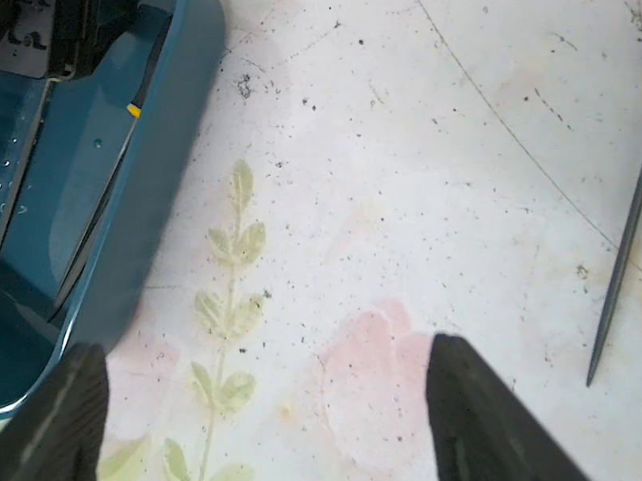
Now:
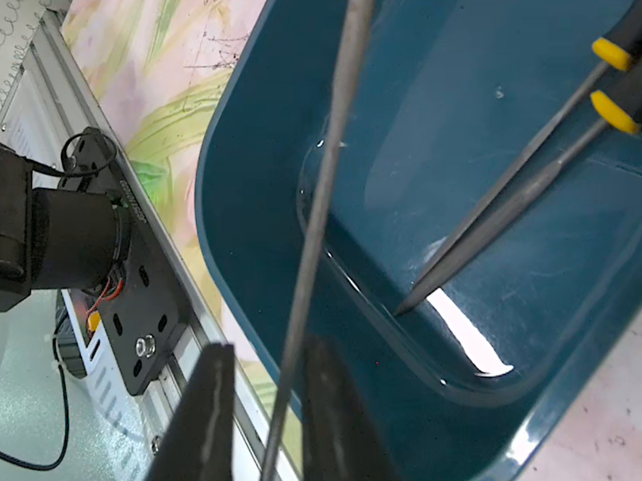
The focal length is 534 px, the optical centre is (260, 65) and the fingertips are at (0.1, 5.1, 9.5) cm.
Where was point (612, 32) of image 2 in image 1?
[134, 99]
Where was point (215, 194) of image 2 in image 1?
out of view
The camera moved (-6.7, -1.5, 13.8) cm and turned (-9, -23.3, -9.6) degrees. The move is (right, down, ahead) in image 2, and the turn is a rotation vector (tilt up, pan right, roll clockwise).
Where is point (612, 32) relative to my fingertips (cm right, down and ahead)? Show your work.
In image 1: (134, 99)
Lens distortion: small
Corrected for the turn = (134, 99) rotated by (9, 23.3, 9.6) degrees = (357, 11)
Parallax in x = 357 − 612 = -255 px
Pixels from centre = 357 − 260 = 97 px
Depth = (focal length × move right − pixels from centre × move ahead) / parallax = (534 × (-6.7) − 97 × 13.8) / (-255) = (-3577.8 − 1338.6) / (-255) = -4916.4 / (-255) = 19.3 cm
Right of the camera = (x − centre x) × depth / focal length = (612 − 260) × 19.3 / 534 = 12.7 cm
Down from the camera = (y − centre y) × depth / focal length = (32 − 65) × 19.3 / 534 = -1.2 cm
From the fingertips = (right, down, depth) − fingertips = (12.7, -1.2, 19.3) − (0.1, 5.1, 9.5) = (12.6, -6.3, 9.8) cm
Between the fingers? no
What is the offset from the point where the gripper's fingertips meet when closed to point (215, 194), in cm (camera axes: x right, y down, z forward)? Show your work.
In image 1: out of view, so can't triangulate
Depth by eye ≈ 24.8 cm
Right of the camera ≈ -2.1 cm
Down from the camera ≈ 5.6 cm
From the fingertips = (right, down, depth) − fingertips = (-2.1, 5.6, 24.8) − (0.1, 5.1, 9.5) = (-2.2, 0.5, 15.3) cm
Between the fingers? no
